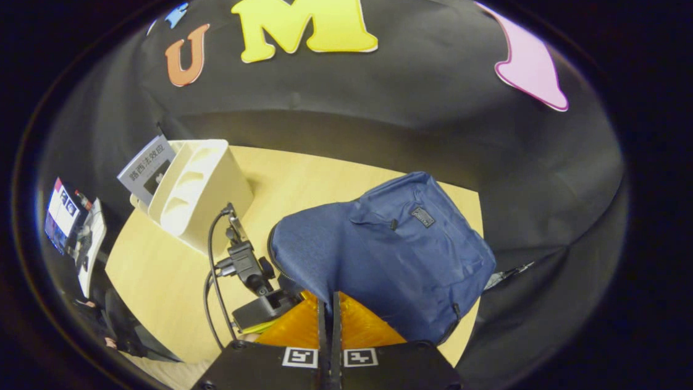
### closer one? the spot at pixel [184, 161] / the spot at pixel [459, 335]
The spot at pixel [459, 335]

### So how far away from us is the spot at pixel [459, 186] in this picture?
435 mm

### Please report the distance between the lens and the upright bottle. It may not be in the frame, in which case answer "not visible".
not visible

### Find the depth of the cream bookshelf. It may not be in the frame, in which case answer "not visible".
279 mm

